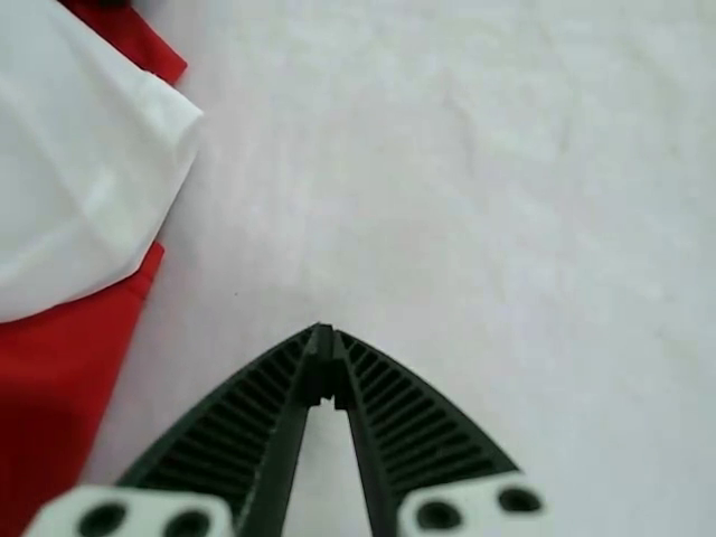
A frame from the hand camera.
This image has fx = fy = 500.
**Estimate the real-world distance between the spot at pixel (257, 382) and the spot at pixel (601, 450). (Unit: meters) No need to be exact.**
~0.09 meters

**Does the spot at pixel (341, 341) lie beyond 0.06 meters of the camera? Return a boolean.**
true

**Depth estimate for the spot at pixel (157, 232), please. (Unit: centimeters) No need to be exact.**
Roughly 14 centimeters.

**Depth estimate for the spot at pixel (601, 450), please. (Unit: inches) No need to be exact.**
5 inches.

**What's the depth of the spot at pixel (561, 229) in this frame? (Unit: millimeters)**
138 millimeters, roughly.

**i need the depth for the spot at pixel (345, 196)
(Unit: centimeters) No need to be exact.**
15 centimeters or so.

